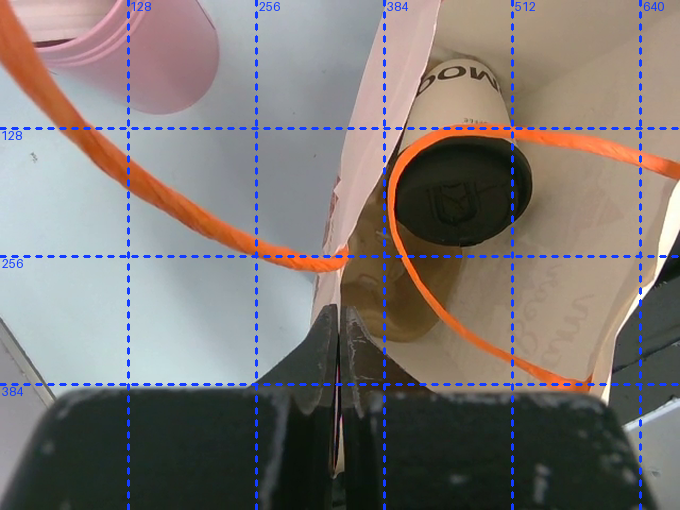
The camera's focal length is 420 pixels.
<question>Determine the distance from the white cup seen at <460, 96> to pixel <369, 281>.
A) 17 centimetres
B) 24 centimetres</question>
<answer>A</answer>
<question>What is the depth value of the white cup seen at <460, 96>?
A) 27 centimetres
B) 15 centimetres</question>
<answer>A</answer>
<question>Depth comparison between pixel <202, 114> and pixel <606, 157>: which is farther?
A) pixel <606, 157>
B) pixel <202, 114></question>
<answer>B</answer>
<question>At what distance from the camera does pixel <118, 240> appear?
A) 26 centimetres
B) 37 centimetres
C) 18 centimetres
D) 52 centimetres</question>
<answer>B</answer>
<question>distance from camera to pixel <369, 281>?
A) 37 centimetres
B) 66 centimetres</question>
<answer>A</answer>
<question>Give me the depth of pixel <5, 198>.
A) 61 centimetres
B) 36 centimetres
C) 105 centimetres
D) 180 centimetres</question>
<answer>B</answer>
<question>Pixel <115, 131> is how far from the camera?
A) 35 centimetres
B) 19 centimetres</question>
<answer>A</answer>
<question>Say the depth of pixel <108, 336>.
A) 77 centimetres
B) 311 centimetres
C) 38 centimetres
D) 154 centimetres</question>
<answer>C</answer>
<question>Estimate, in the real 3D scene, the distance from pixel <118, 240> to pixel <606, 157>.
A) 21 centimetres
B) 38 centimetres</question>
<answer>B</answer>
